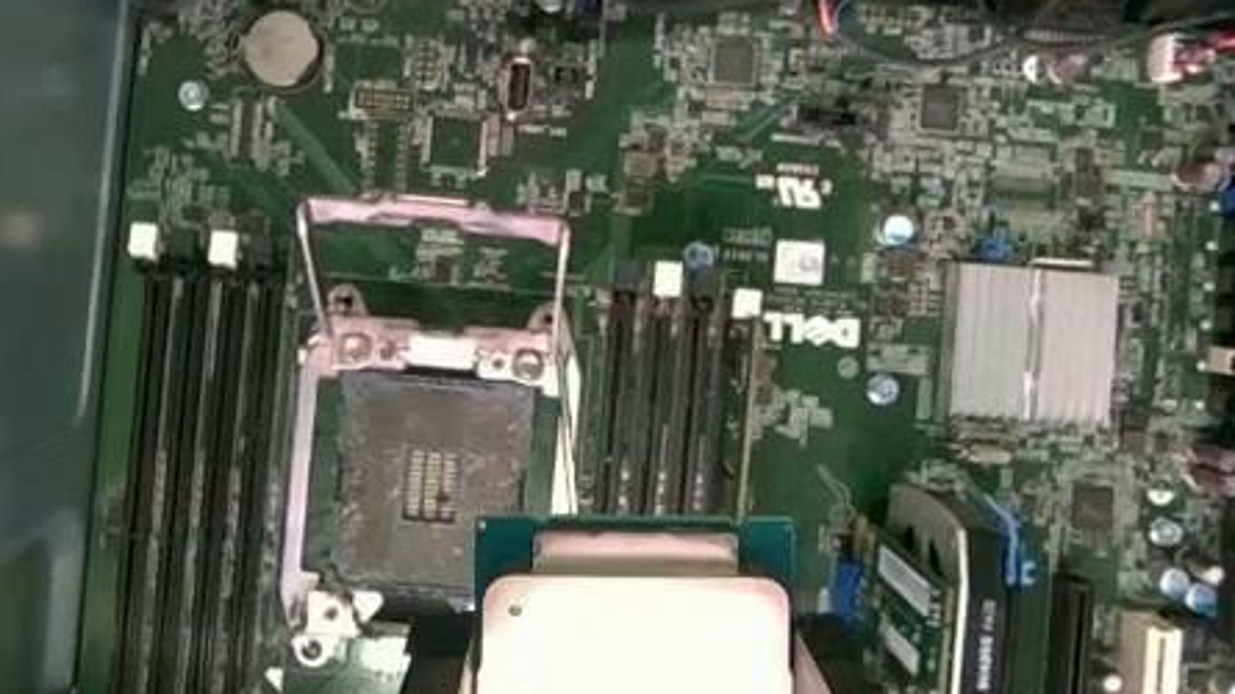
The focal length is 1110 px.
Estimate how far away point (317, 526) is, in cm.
29.5
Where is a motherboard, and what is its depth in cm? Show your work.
Position in the image: (775, 276)
Endpoints: (108, 351), (1206, 386)
Apparent size = sqrt((1206 - 108)^2 + (386 - 351)^2) = 1099 px
True size: about 30.2 cm
Depth = focal length * true size / apparent size = 1110 * 30.2 / 1099 = 30.5 cm
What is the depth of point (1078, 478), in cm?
30.3
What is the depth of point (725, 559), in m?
0.152
